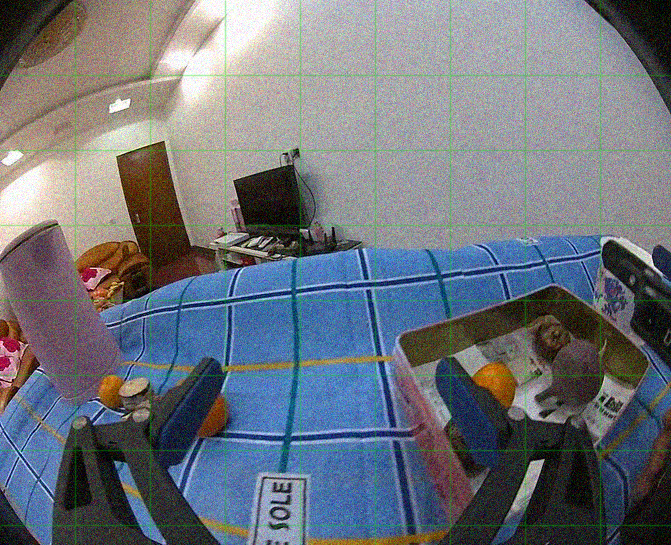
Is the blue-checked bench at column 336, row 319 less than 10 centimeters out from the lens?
no
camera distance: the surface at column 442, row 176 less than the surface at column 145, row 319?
no
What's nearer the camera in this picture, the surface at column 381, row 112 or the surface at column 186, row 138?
surface at column 381, row 112
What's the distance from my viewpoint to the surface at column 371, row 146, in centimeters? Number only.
123.5
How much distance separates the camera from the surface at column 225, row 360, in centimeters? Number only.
25.1
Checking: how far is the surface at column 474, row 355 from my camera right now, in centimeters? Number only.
20.0
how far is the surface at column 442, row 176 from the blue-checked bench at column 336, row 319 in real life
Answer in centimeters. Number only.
111.6
